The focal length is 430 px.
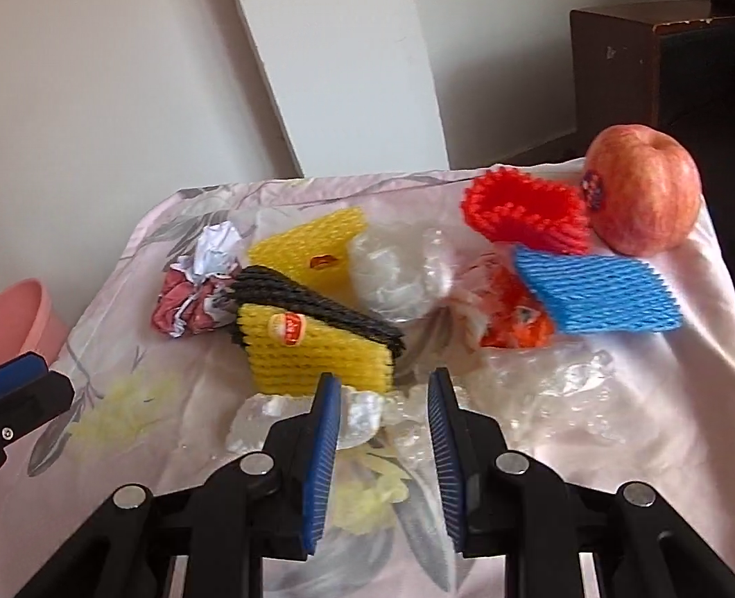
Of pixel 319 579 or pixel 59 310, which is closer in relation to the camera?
pixel 319 579

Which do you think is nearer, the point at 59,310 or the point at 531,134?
the point at 59,310

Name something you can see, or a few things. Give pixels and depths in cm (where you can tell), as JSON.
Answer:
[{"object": "apple", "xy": [645, 191], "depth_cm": 19.1}, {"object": "blue net", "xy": [596, 295]}]

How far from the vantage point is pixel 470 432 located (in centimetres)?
9.3

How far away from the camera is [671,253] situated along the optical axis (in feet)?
0.702

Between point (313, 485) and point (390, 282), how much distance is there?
14.1 centimetres

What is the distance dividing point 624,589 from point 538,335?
0.492 feet

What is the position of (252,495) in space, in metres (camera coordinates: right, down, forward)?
(-0.022, 0.038, 0.074)

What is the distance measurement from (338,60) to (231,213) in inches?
14.81

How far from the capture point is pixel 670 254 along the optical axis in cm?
21.4

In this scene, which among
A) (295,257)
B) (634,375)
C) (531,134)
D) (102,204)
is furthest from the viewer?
(531,134)

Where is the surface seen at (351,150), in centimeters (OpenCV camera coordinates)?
(-2.9, -25.1, 69.8)

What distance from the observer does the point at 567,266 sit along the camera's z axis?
0.603 feet

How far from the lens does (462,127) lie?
1.019 m

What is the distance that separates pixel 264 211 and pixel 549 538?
1.138 feet

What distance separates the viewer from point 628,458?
0.501ft

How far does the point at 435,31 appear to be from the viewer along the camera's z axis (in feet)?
2.736

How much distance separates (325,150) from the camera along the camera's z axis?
67.9cm
